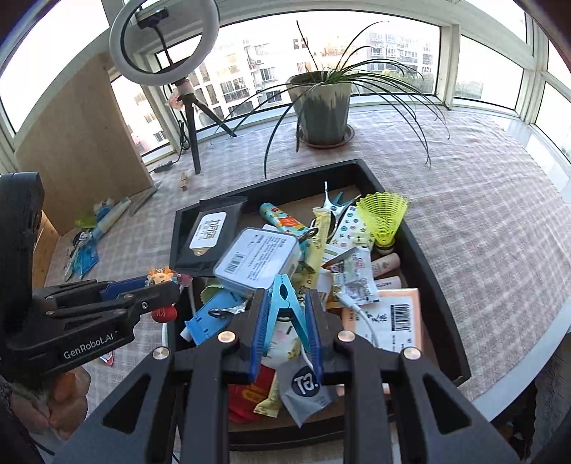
Check if the light blue clothespin seen at (x=285, y=303) is closer to camera than the potted plant seen at (x=323, y=106).
A. Yes
B. No
=> A
Tell me which of pixel (x=314, y=389) and pixel (x=131, y=335) is more distant from the lens.
A. pixel (x=314, y=389)
B. pixel (x=131, y=335)
=> A
From this vantage point, how far off is pixel (x=190, y=311)?
A. 11.9 cm
B. 26.1 cm
=> B
Say which is nearer to the lens: pixel (x=402, y=254) or pixel (x=264, y=390).
A. pixel (x=264, y=390)
B. pixel (x=402, y=254)
=> A
how far apart the potted plant seen at (x=323, y=106) and the light blue clothespin seen at (x=285, y=303)
A. 76.4 cm
B. 36.3 cm
=> B
Work out how far pixel (x=261, y=303) is from the camera's viewpoint.
A. 5.2 cm
B. 1.2 cm
C. 2.5 cm
D. 10.7 cm
=> D
